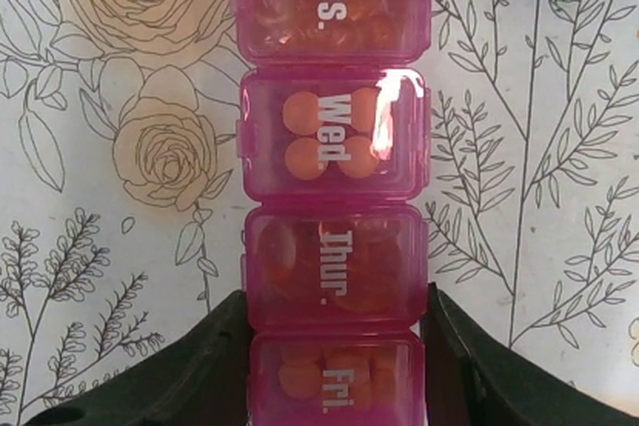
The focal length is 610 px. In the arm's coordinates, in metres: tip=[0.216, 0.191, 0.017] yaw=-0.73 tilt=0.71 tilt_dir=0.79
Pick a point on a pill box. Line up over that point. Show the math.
Pill box: pixel (333, 251)
Spot straight below the gripper: (339, 304)
Offset right in the image ≈ -0.002 m
Offset up in the image ≈ 0.017 m
Image right, in the arm's axes = (cos(yaw), sin(yaw)) = (cos(-0.73), sin(-0.73)) = (0.745, -0.667)
Image up, in the arm's axes = (-sin(yaw), cos(yaw)) = (0.667, 0.745)
Move = offset right × image right + offset up × image up = -0.002 × (0.745, -0.667) + 0.017 × (0.667, 0.745) = (0.010, 0.014) m
Goal = tip + move = (0.216, 0.191) + (0.010, 0.014) = (0.226, 0.205) m
Distance to move = √(0.010² + 0.014²) = 0.017 m
Lined up before the move (within 0.02 m)? 0.017 < 0.02, so yes
